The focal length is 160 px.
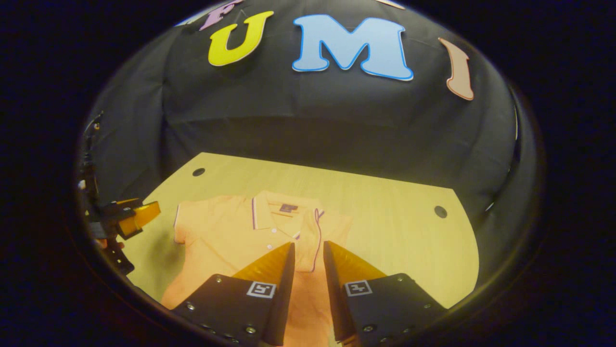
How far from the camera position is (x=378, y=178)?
1.666ft

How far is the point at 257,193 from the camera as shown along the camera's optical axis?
429 millimetres

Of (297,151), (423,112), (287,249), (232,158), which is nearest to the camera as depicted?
(287,249)

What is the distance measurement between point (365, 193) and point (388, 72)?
43.2cm

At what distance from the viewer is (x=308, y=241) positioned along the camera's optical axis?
0.948 ft

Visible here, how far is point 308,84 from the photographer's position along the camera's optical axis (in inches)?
15.62

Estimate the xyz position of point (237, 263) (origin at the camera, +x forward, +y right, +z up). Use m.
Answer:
(0.239, -0.141, -0.194)

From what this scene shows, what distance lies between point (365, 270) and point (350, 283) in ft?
0.09

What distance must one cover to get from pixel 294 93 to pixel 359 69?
223mm

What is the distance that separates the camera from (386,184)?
18.73 inches

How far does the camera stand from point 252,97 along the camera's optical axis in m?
0.47

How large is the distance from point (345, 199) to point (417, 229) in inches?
8.95

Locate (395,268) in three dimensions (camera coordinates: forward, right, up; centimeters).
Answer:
(23.0, 18.1, -21.4)

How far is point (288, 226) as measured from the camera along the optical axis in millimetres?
332

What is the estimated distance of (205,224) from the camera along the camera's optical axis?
31.4cm

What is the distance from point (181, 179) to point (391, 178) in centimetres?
84.3

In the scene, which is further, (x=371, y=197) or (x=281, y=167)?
(x=281, y=167)

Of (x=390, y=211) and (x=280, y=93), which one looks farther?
(x=280, y=93)

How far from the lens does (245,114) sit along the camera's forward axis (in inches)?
20.10

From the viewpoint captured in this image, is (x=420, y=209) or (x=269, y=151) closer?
(x=420, y=209)

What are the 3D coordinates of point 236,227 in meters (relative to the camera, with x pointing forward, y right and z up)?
(0.313, -0.168, -0.132)

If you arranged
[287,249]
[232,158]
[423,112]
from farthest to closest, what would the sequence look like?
[232,158], [423,112], [287,249]

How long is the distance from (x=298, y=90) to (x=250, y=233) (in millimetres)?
475
